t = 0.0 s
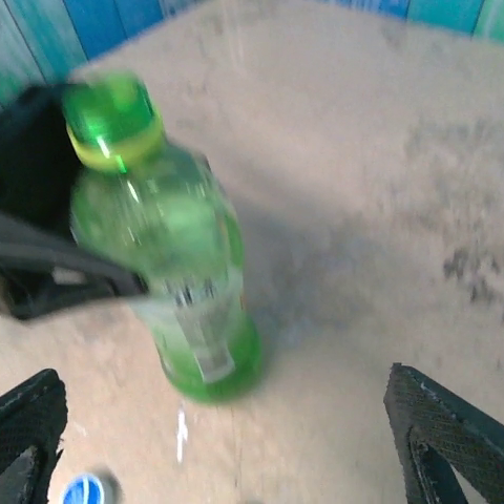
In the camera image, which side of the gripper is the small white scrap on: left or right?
left
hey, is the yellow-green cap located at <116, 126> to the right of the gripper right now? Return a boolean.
false
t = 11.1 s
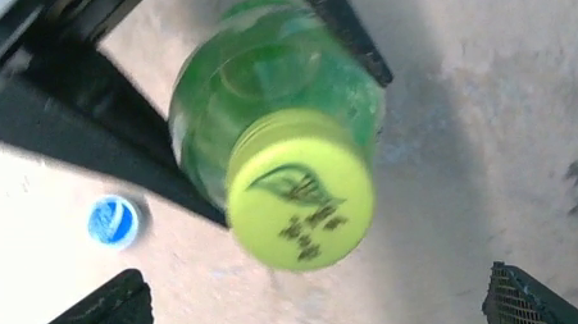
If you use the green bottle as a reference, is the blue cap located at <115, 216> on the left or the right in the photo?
left
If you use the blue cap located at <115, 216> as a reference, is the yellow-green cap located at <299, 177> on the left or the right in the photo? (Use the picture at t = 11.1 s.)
right
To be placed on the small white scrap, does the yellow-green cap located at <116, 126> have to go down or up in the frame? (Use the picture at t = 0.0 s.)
down
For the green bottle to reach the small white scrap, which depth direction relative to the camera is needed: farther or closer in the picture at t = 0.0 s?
farther
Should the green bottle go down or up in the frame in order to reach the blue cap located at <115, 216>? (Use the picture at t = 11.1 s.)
down
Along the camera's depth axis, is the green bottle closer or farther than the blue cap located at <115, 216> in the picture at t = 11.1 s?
closer
